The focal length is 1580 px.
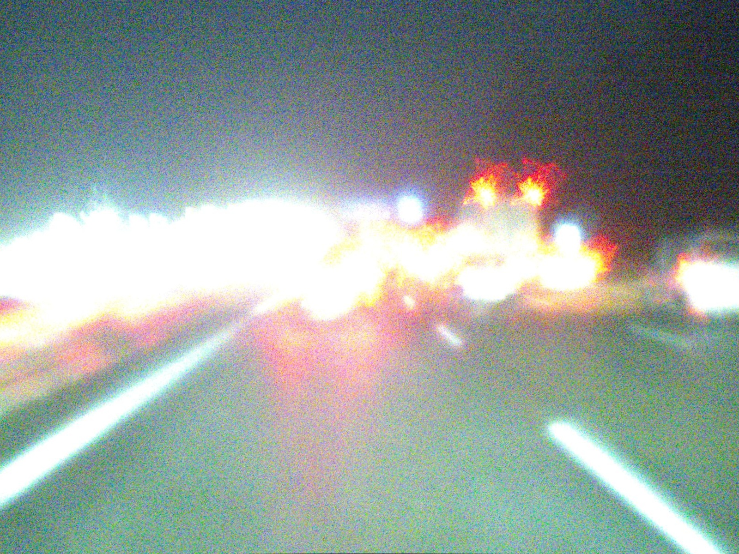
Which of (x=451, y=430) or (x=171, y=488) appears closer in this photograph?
(x=171, y=488)

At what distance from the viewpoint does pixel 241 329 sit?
2892cm

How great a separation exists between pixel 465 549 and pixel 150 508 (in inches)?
88.5

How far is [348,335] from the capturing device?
95.6 feet

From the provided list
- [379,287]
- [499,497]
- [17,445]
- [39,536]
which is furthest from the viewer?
[379,287]

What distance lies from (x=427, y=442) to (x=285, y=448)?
128 centimetres

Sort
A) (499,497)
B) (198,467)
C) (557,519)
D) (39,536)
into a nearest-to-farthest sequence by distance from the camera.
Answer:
(39,536) < (557,519) < (499,497) < (198,467)

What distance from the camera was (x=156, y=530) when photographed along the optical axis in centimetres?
885

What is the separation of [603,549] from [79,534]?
2830 mm

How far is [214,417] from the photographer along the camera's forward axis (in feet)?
46.9

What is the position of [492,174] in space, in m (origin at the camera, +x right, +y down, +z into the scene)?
(5.68, -4.71, 73.26)

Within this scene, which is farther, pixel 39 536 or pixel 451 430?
pixel 451 430

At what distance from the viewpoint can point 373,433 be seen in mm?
13123

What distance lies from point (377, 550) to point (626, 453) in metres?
4.39

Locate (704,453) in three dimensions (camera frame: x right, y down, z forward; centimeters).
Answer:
(261, 137, 1235)

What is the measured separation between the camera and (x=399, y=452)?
12.1 meters

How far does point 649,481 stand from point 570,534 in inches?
59.2

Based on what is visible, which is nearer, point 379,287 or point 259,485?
point 259,485

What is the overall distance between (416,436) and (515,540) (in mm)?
4836

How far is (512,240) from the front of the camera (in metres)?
73.3

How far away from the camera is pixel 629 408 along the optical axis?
15922 millimetres

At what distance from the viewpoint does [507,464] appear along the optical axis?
11610 millimetres

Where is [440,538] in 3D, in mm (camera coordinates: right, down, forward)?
(383, 1411, 8578)
